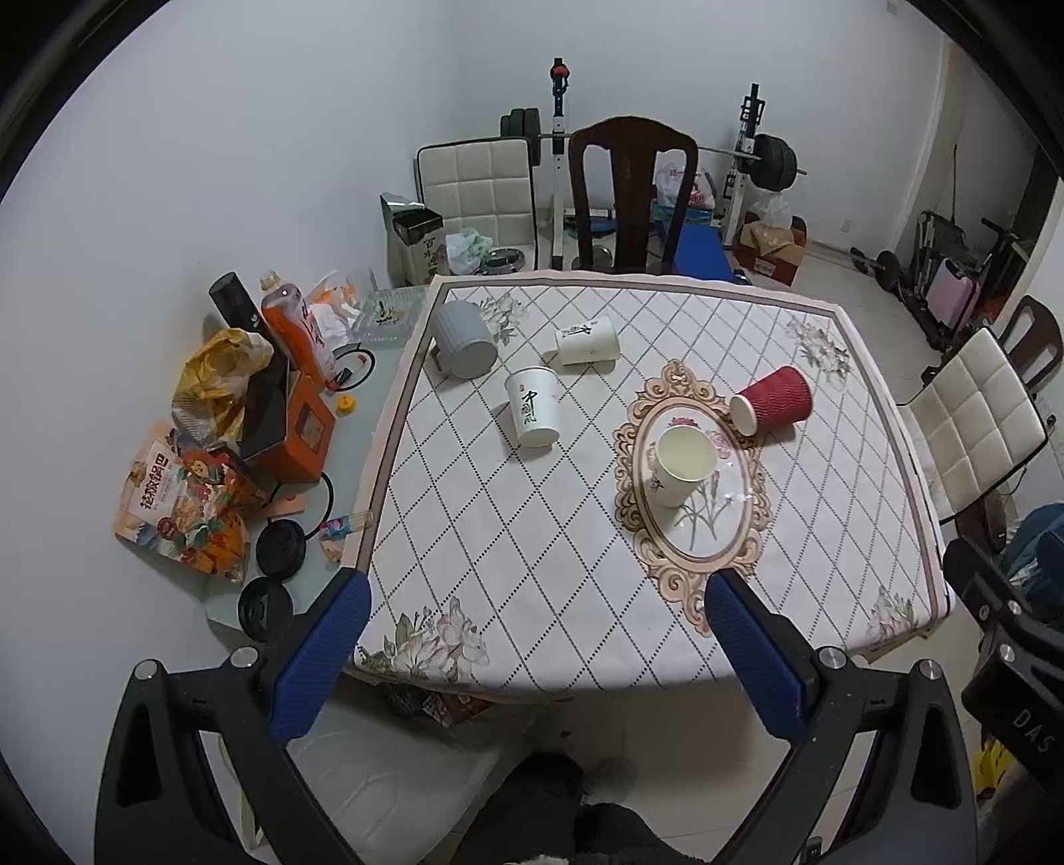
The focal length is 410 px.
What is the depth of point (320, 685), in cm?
7.5
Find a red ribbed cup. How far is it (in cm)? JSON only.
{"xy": [773, 401], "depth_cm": 50.6}
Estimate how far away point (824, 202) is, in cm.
186.3
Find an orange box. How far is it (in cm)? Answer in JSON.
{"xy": [296, 436], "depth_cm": 49.8}
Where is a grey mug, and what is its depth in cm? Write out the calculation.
Position in the image: (464, 340)
Endpoints: (437, 345), (490, 332)
Span in the image = √((490 − 437)² + (345 − 332)²) = 55 px
True span ≈ 8.4 cm
Distance from the camera = focal length × true span ÷ span in the image = 410 × 8.4 ÷ 55 = 62.6 cm
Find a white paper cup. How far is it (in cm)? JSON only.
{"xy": [680, 468], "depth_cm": 43.7}
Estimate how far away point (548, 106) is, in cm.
167.0
